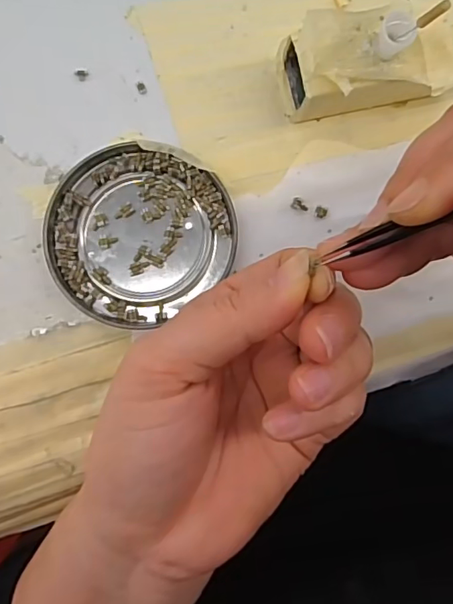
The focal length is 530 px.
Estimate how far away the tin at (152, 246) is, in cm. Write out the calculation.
Opposite edges: (43, 235), (237, 235)
Physical size ≈ 8.6 cm
Size in pixels = 237 - 43 = 194 px
Distance from the camera = focal length * physical size / size in pixels = 530 * 8.6 / 194 = 23.5 cm
